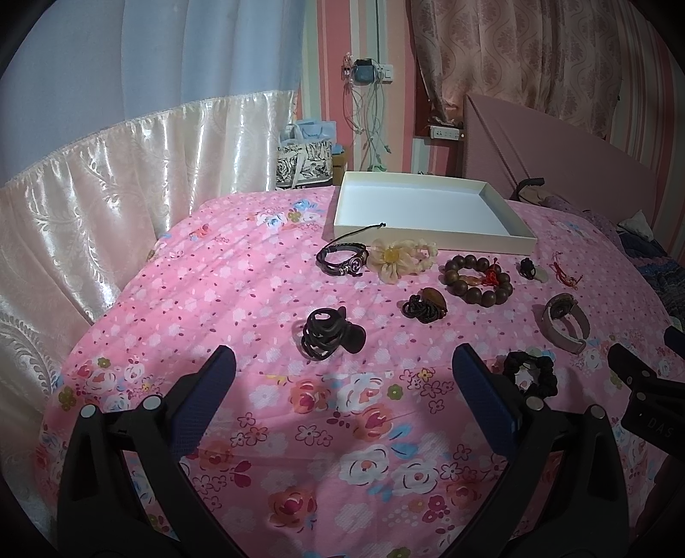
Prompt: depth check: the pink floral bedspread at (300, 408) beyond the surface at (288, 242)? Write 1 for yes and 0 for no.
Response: 0

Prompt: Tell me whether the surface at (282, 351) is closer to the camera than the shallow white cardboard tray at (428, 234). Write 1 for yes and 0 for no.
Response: 1

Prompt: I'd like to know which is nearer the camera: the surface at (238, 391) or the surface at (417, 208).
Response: surface at (238, 391)

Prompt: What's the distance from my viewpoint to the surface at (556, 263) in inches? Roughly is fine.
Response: 13

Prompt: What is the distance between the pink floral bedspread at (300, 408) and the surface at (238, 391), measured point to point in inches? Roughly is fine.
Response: 2

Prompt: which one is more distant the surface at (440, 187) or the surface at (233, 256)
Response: surface at (440, 187)

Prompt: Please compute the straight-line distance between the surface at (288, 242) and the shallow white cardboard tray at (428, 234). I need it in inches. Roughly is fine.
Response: 8

